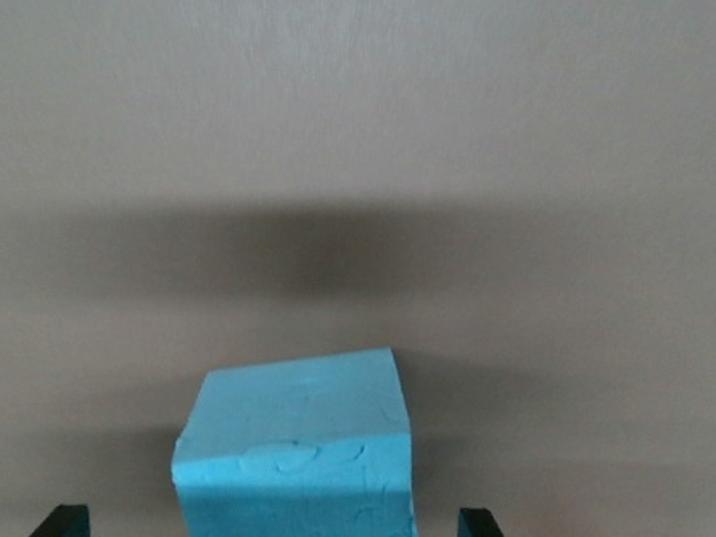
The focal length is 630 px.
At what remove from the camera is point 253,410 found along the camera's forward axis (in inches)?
6.87

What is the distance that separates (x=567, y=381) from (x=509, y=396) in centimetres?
2.0

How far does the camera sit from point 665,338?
21.1 centimetres

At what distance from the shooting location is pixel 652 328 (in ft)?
0.690

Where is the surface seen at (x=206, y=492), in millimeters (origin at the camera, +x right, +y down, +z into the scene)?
(-37, 55, 149)

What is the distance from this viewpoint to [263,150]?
0.189m

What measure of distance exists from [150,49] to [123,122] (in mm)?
23

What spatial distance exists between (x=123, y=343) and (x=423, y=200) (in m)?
0.109

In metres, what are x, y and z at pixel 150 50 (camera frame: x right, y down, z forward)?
(-0.061, -0.064, 0.180)

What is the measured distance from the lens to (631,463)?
0.731 ft

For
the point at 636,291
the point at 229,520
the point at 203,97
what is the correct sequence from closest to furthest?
1. the point at 229,520
2. the point at 203,97
3. the point at 636,291

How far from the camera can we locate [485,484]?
22.2cm

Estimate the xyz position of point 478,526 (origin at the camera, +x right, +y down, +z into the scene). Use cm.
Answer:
(2.7, 5.7, 13.8)

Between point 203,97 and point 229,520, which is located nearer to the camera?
point 229,520

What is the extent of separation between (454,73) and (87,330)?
5.58 inches

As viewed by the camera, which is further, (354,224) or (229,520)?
(354,224)

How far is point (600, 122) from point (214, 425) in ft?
0.472

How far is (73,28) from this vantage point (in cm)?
17.8

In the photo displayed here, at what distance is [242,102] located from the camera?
186 millimetres

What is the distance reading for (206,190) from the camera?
7.53 inches

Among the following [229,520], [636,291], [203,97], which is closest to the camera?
[229,520]

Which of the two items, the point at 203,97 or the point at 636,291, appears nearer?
the point at 203,97

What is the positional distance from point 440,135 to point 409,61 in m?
0.023
